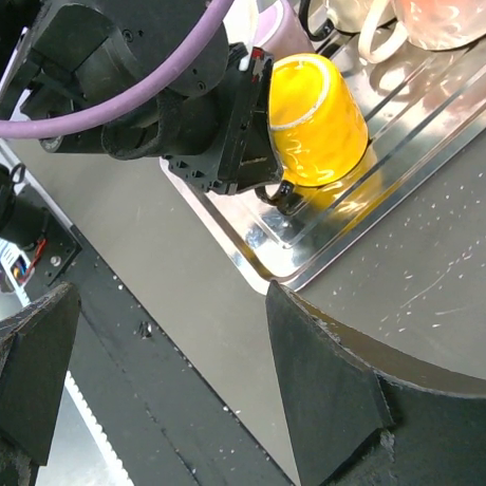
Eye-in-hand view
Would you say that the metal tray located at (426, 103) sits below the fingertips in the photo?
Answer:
No.
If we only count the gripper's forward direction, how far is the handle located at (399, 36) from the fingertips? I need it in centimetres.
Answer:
29.8 centimetres.
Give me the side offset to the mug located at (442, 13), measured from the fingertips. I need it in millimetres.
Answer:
213 millimetres to the right.
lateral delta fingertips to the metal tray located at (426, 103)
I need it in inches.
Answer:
8.5 inches to the right.
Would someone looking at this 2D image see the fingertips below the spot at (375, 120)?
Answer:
Yes.
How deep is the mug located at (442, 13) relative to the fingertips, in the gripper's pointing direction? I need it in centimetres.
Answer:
26.7 centimetres.
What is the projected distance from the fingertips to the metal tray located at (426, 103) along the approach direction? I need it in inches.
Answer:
9.3 inches.
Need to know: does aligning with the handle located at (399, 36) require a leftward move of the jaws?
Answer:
No.
